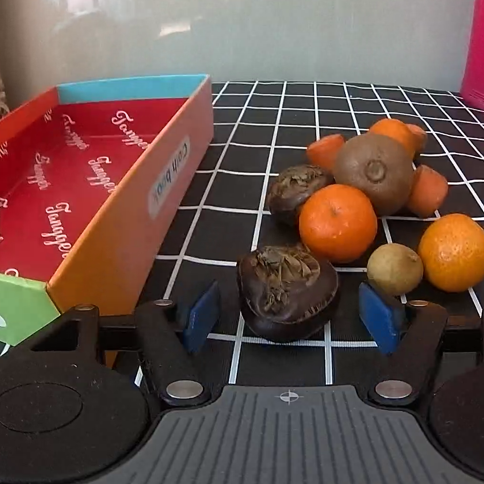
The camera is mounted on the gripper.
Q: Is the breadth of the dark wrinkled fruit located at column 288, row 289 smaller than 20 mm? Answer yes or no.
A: no
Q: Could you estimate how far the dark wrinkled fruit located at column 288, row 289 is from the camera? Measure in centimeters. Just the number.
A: 13.2
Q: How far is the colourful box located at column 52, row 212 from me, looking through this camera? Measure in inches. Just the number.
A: 7.9
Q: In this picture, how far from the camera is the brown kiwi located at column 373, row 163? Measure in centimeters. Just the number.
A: 17.8
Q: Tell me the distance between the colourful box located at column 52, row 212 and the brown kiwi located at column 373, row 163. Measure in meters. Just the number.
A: 0.205
